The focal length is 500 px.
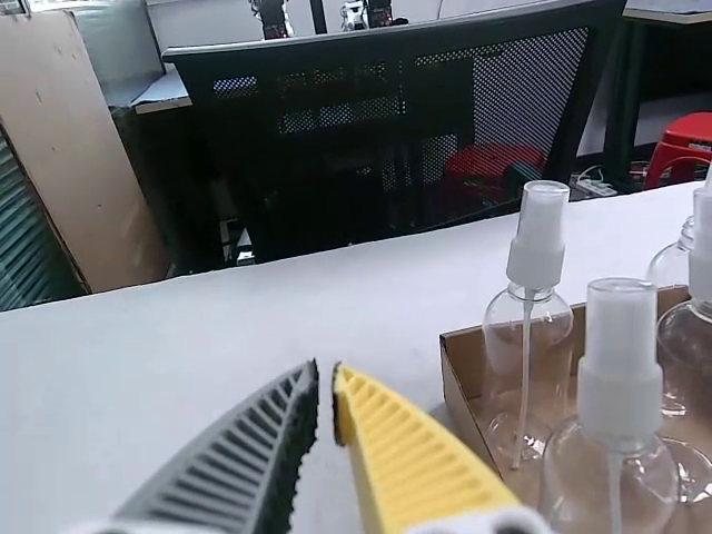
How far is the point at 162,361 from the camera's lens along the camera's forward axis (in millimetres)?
395

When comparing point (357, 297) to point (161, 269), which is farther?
point (161, 269)

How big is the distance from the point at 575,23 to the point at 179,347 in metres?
0.504

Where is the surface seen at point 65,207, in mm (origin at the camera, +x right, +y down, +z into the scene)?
(-716, -150, 1235)

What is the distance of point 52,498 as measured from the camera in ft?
0.956

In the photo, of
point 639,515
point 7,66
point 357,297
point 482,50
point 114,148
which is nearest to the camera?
point 639,515

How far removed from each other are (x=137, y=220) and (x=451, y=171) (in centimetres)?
128.0

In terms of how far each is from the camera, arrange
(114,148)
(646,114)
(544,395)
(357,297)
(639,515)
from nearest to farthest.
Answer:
(639,515), (544,395), (357,297), (114,148), (646,114)

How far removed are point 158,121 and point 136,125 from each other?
7.6cm

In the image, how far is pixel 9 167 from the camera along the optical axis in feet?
3.464

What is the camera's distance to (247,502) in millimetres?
83

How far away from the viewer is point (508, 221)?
506 millimetres

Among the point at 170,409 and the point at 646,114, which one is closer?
the point at 170,409

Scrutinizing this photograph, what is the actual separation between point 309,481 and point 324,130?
41.5cm

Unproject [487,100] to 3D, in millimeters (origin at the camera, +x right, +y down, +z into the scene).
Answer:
(152, -196, 587)

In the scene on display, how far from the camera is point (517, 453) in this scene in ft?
0.882

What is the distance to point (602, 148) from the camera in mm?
2277

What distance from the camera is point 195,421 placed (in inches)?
13.12

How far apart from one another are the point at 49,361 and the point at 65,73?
120.0cm

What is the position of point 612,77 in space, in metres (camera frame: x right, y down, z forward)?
(1.070, -0.803, 2.114)

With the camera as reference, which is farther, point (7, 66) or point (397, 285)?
point (7, 66)

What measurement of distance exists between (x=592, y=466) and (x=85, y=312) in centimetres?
45.4

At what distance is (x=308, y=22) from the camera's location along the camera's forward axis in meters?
1.959
